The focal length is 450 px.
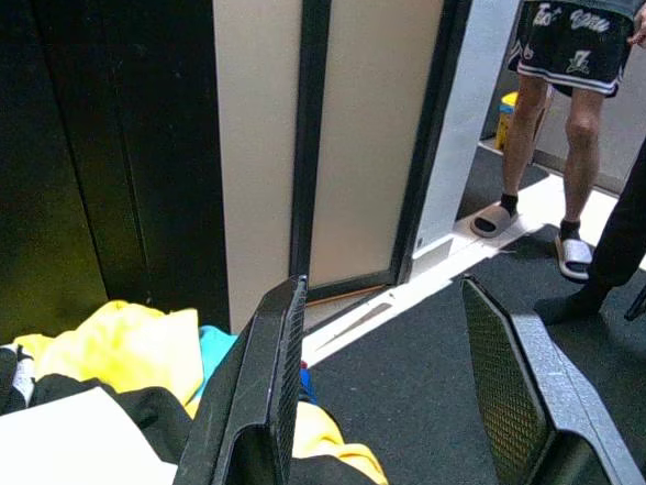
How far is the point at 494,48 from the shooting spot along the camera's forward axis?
1000mm

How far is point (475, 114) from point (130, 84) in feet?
3.065

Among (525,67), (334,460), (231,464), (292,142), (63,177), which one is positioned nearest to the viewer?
(231,464)

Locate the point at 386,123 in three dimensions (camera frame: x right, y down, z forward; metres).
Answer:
(0.138, -0.259, 0.958)

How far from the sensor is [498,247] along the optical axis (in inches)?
55.74

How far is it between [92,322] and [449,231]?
108.4 centimetres

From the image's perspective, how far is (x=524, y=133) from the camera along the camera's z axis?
4.486 feet

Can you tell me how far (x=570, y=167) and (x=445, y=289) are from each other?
49.1 cm

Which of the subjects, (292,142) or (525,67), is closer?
(292,142)

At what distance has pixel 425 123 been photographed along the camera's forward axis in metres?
1.000

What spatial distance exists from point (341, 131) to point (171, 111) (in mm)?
588

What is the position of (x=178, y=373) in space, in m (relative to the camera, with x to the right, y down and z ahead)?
(-0.093, 0.084, 0.293)

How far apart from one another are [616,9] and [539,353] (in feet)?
4.221

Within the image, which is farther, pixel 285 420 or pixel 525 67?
pixel 525 67

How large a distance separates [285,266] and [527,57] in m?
0.855

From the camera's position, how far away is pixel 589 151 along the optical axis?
1161 millimetres

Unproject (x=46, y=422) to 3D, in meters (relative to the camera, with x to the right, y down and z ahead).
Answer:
(-0.121, 0.079, 0.199)

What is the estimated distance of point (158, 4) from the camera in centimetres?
31.8

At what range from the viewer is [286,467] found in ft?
0.272

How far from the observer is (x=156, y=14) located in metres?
0.320

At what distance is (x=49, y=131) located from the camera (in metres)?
0.303

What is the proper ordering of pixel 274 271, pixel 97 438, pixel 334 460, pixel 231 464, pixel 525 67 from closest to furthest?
1. pixel 231 464
2. pixel 97 438
3. pixel 334 460
4. pixel 274 271
5. pixel 525 67

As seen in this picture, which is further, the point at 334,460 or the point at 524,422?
the point at 334,460
